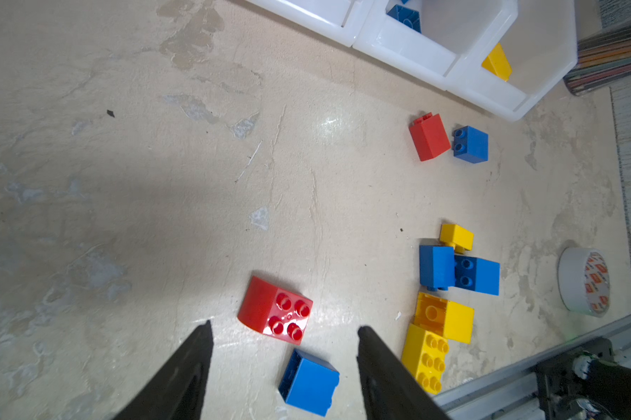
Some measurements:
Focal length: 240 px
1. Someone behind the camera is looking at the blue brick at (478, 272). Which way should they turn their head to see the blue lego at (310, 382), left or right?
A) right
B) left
B
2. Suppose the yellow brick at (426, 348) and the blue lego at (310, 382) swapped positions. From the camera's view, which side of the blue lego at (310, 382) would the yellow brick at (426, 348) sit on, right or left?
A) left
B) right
A
